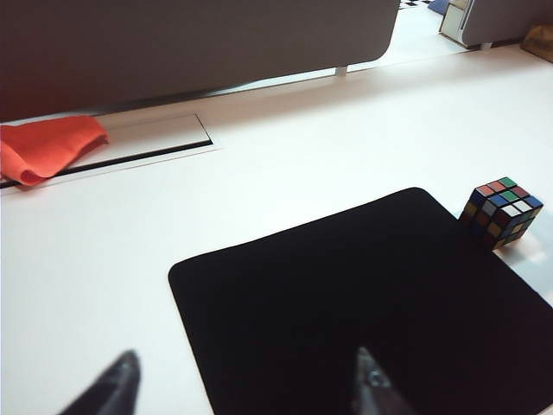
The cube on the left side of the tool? no
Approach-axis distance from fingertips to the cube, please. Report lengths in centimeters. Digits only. 33.3
